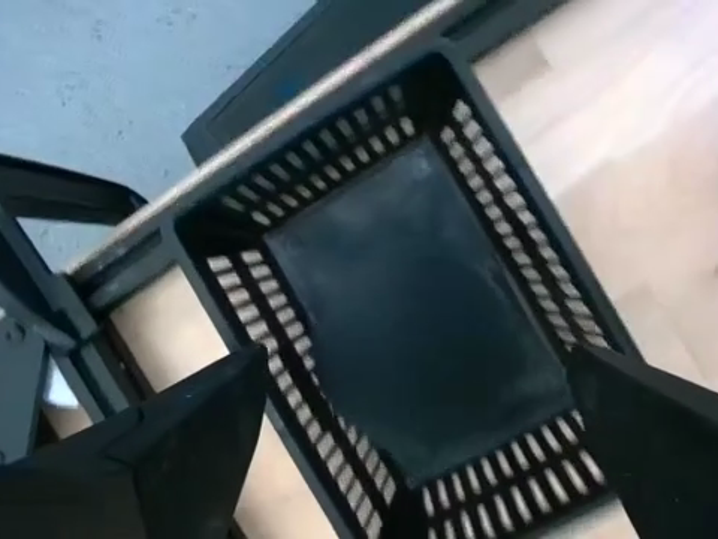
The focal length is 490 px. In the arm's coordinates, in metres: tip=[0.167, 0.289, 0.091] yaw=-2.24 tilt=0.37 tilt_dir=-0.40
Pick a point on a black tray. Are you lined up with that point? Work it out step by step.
Black tray: pixel (412, 300)
Going straight down, the gripper lands at: (419, 321)
Error right in the image ≈ -0.003 m
Error up in the image ≈ 0.009 m
Image right, in the arm's axes = (cos(yaw), sin(yaw)) = (cos(-2.24), sin(-2.24)) = (-0.620, -0.784)
Image up, in the arm's axes = (-sin(yaw), cos(yaw)) = (0.784, -0.620)
Move = error right × image right + error up × image up = -0.003 × (-0.620, -0.784) + 0.009 × (0.784, -0.620) = (0.009, -0.003) m
New position = tip + move = (0.167, 0.289) + (0.009, -0.003) = (0.176, 0.286) m
Distance to move = √(0.009² + (-0.003)²) = 0.009 m
Lined up (within 0.02 m)? 0.009 < 0.02, so yes
